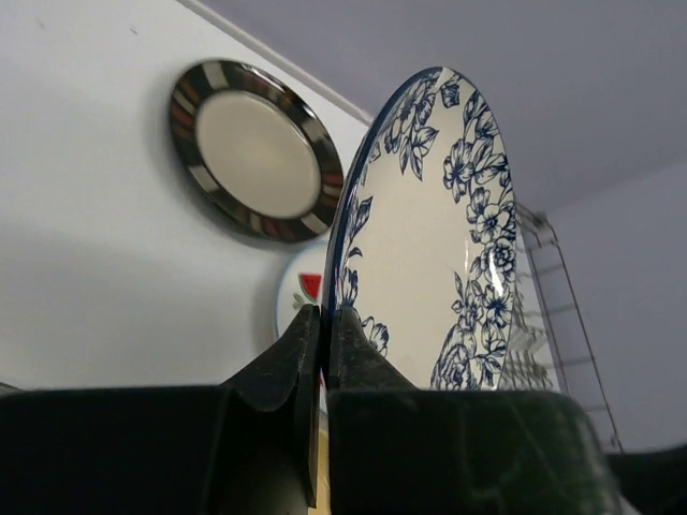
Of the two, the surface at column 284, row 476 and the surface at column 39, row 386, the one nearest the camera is the surface at column 284, row 476.
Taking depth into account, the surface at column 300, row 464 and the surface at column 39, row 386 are 287 millimetres apart.
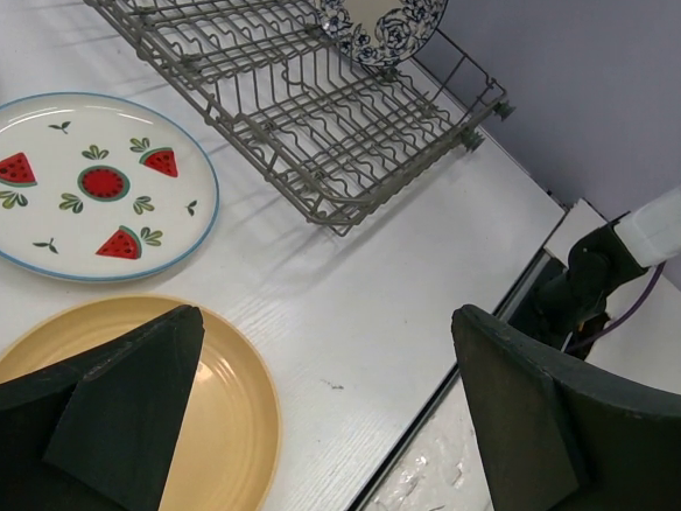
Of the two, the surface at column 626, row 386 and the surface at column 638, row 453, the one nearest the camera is the surface at column 638, row 453.
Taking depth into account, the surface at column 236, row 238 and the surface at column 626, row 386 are 400 millimetres apart.
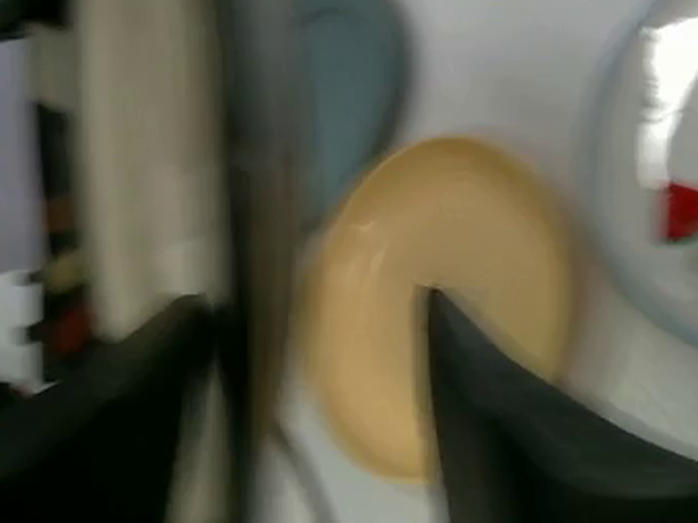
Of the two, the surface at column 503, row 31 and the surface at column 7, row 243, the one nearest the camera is the surface at column 503, row 31.
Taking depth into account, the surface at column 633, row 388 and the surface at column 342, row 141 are 264 millimetres apart.
